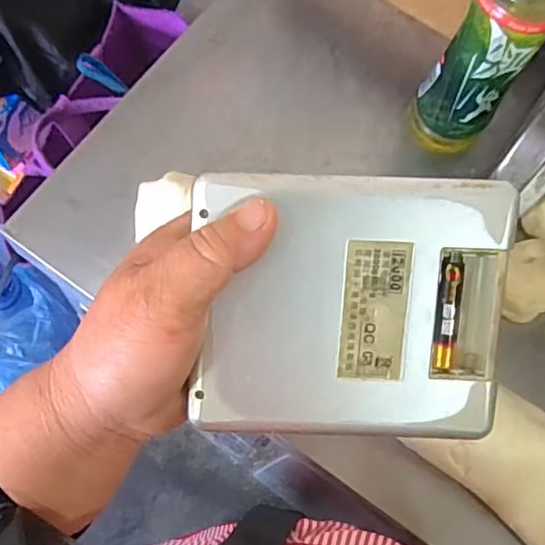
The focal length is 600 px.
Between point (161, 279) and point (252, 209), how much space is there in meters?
0.042

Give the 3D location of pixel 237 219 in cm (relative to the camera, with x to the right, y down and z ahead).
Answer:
(-1.4, -1.9, 22.3)

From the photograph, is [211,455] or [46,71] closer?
[46,71]

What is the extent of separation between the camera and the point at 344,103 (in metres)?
0.598

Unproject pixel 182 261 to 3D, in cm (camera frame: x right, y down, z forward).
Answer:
(-3.3, -0.4, 21.6)

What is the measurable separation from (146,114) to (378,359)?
40.7 cm

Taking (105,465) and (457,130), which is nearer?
(105,465)

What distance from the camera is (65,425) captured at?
227 millimetres

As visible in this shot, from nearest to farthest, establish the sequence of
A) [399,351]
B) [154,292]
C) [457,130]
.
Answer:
1. [154,292]
2. [399,351]
3. [457,130]

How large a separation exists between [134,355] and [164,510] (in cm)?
107.5

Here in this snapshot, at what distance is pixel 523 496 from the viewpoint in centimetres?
44.3

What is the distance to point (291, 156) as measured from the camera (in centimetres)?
56.7

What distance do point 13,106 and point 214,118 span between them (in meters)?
0.410

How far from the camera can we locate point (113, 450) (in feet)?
0.803

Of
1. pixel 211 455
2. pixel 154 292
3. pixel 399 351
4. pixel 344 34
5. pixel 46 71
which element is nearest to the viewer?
pixel 154 292

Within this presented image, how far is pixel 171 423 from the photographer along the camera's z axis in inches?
9.77

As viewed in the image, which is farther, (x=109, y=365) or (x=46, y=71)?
(x=46, y=71)

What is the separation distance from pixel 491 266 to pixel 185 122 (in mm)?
394

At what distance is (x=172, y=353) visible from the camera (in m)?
0.217

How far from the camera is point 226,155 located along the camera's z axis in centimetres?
56.5

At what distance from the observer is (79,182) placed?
54.4cm

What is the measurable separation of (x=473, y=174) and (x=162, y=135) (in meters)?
0.297

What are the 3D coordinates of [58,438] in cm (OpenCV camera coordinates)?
(-8.6, 6.7, 22.9)
